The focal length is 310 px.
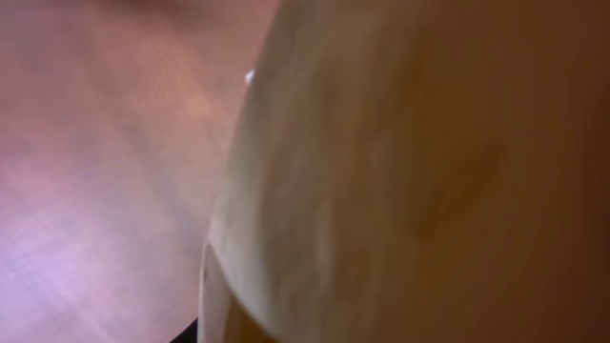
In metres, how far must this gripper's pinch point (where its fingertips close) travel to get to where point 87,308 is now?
0.274

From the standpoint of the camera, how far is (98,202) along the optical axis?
0.280 metres

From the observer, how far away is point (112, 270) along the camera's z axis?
10.88 inches

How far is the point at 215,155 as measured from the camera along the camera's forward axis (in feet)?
0.967

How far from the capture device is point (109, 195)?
281 mm

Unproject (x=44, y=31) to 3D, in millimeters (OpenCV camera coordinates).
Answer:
(-242, -130, 287)

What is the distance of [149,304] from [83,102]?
0.196m

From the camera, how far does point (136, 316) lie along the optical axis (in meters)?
0.275

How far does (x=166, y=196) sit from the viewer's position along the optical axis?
28.7 cm

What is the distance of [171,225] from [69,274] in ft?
0.317

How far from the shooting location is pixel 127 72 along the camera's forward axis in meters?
0.292

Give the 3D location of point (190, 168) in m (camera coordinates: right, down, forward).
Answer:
(-0.106, -0.002, 0.291)

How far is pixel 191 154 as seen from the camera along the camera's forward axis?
0.959ft

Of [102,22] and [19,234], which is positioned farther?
[102,22]

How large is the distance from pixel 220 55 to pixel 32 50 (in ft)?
0.561

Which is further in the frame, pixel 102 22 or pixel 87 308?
pixel 102 22

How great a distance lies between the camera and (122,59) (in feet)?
0.960

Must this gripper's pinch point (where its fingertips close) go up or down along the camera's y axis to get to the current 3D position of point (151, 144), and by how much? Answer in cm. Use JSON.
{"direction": "up", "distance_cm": 5.9}

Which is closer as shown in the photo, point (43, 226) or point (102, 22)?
point (43, 226)

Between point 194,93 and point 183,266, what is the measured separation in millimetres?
163

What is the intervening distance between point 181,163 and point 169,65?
9.6 centimetres

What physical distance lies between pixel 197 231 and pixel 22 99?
0.200 meters

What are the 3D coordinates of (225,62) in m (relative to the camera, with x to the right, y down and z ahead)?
(-0.076, -0.106, 0.303)

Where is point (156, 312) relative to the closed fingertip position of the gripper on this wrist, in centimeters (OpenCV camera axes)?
(-13.2, 9.4, 18.3)
